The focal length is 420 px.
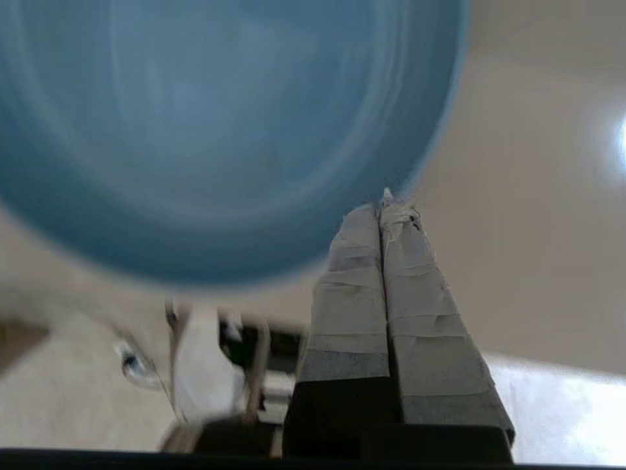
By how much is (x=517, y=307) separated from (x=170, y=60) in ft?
0.63

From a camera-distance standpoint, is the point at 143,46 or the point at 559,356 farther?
the point at 559,356

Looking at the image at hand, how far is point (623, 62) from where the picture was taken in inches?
6.41

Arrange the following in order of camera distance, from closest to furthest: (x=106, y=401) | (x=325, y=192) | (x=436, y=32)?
1. (x=436, y=32)
2. (x=325, y=192)
3. (x=106, y=401)

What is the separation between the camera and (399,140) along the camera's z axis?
17.0 centimetres

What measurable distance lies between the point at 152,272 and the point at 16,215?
0.06m

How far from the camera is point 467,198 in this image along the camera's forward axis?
0.19 meters

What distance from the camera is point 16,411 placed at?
132.9cm

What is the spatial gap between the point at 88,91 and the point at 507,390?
1.41 metres

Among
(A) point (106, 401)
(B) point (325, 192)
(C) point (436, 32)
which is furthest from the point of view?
(A) point (106, 401)

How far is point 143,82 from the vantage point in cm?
18.0

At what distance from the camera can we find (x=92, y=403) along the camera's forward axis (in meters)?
1.35

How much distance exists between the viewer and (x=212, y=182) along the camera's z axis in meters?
0.19

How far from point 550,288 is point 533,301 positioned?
0.39 inches

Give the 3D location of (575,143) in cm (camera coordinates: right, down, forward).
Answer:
(11.5, -4.0, 17.5)

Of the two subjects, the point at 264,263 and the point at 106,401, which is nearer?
the point at 264,263

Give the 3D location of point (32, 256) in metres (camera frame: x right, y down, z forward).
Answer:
(-0.135, 0.010, 0.214)

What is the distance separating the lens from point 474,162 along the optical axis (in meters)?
0.18

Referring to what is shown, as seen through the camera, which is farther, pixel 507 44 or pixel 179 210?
pixel 179 210

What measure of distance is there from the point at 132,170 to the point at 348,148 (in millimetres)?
96

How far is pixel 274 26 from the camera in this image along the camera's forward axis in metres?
0.17

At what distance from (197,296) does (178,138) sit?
0.07 metres

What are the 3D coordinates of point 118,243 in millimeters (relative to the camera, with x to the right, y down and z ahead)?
(-83, 3, 187)
